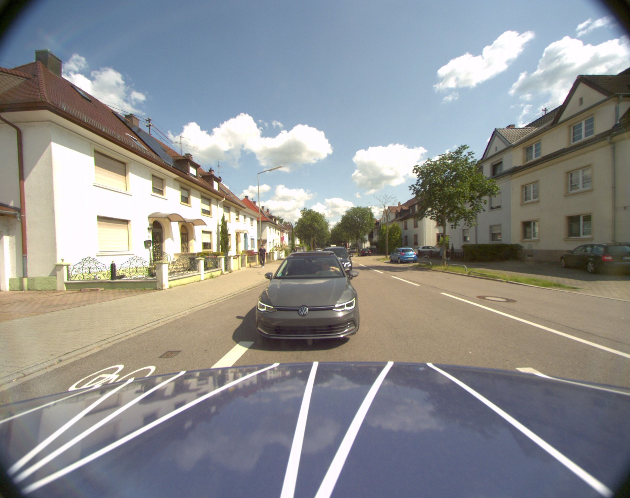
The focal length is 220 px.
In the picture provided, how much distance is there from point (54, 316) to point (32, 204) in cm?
553

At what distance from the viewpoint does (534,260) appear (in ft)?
55.9

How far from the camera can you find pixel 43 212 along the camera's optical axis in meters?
7.84

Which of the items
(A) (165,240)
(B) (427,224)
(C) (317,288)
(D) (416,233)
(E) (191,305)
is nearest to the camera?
(C) (317,288)

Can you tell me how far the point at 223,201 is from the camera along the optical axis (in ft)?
66.8

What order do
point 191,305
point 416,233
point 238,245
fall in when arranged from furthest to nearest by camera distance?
point 416,233 → point 238,245 → point 191,305

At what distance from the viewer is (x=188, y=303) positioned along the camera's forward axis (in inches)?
270

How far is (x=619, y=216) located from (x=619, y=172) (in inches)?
96.0

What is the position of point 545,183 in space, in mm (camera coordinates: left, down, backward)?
(-16762, -4936, -16150)

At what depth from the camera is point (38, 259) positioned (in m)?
7.91

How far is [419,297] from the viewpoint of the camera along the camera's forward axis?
7.11 metres

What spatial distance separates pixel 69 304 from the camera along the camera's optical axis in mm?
6518

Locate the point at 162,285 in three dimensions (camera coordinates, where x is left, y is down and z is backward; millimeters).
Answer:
(5454, 1218, -7872)

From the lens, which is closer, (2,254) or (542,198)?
(2,254)

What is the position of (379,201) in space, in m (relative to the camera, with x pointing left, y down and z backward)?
(-7.56, -5.91, -26.28)

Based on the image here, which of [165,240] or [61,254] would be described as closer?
[61,254]

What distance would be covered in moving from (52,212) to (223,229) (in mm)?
12254

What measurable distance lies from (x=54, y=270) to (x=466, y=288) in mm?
15178

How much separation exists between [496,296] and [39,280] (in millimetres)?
15840

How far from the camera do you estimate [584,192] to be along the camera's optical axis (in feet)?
45.0

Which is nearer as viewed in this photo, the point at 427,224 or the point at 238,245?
the point at 238,245

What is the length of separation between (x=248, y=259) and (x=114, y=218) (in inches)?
322

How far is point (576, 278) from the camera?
1024 centimetres
